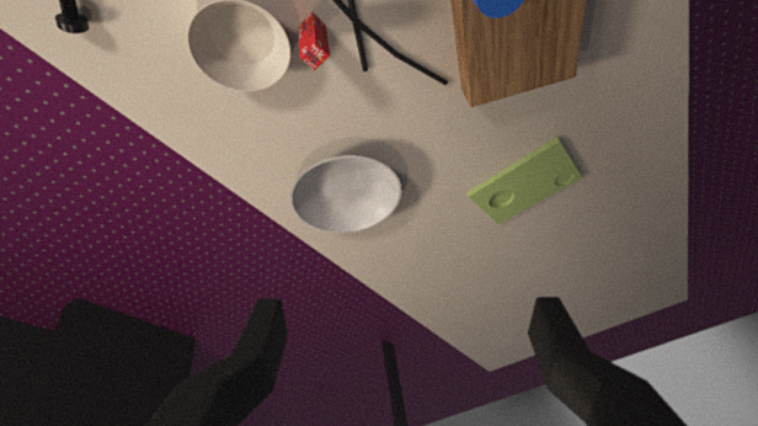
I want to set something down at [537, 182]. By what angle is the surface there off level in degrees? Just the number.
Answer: 0
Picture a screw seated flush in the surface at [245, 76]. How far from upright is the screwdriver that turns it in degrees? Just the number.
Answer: 62
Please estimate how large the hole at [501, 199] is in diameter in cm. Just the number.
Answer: 4.0
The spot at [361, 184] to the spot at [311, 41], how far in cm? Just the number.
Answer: 24.1
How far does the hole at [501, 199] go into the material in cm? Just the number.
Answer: 0.7
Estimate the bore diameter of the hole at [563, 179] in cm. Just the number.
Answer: 2.9
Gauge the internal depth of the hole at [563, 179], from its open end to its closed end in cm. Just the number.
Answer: 0.3
